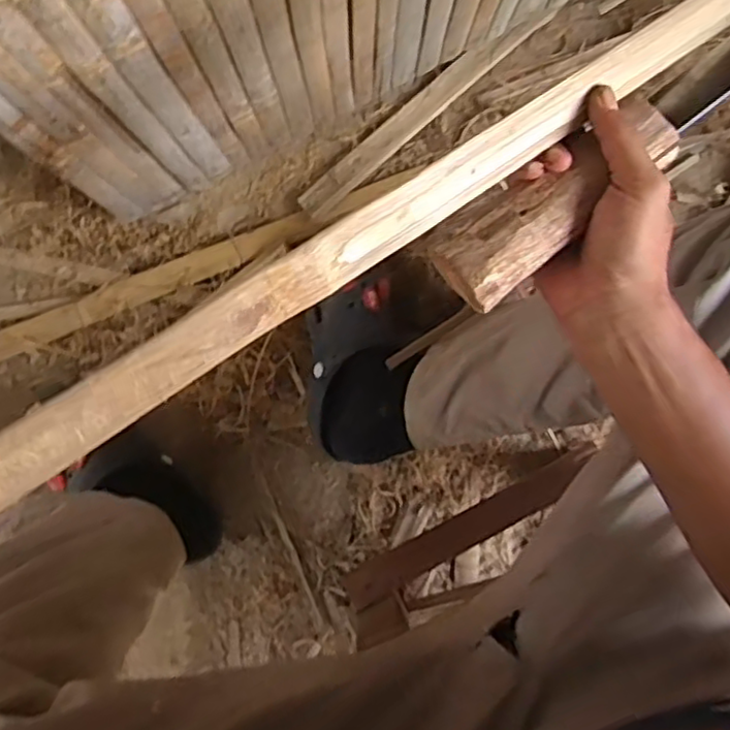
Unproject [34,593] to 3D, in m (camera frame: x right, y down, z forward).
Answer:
(-0.241, 0.159, 0.506)

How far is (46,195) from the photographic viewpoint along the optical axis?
0.74 meters

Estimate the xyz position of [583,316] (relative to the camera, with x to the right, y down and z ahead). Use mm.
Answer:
(120, -31, 378)

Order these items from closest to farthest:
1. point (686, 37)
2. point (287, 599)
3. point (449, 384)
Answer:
point (686, 37) → point (449, 384) → point (287, 599)

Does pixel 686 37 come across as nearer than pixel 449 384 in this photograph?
Yes

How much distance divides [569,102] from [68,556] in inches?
19.49

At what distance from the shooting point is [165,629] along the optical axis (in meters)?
0.78

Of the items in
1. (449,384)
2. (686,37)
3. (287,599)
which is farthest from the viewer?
(287,599)

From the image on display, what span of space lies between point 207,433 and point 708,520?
522 millimetres

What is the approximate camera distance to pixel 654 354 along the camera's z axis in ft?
1.20

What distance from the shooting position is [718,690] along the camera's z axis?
0.47m

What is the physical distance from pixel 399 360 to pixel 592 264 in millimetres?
339

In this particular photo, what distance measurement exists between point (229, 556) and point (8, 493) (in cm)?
51.9

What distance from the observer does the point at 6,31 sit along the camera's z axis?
1.255 ft

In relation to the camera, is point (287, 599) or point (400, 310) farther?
point (287, 599)

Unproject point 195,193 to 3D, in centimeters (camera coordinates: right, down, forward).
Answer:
(-20.0, -20.5, 75.2)

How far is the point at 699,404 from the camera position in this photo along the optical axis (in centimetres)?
36.8

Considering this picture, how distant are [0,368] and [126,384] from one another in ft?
1.92

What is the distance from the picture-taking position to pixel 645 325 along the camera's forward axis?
36.3 cm

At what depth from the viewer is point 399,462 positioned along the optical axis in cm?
78.3

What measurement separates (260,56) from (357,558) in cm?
53.5

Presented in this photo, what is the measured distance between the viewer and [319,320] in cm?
72.3
